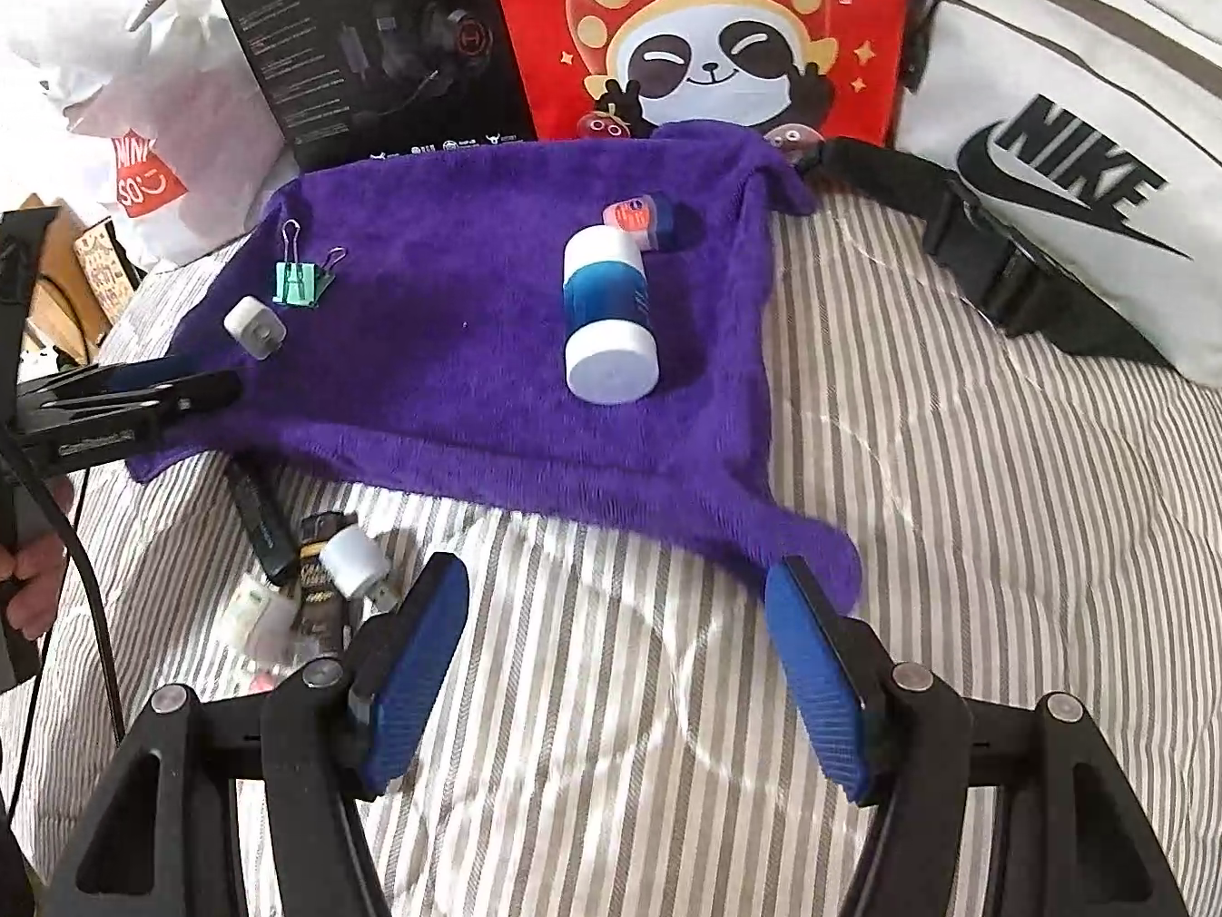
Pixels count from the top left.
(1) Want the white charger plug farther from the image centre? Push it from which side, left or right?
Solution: Right
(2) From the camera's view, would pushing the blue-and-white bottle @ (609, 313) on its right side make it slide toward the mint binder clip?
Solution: Yes
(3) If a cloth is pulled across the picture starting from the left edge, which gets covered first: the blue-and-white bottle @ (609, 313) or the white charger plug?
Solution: The white charger plug
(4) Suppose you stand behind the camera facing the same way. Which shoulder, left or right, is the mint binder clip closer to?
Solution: Left
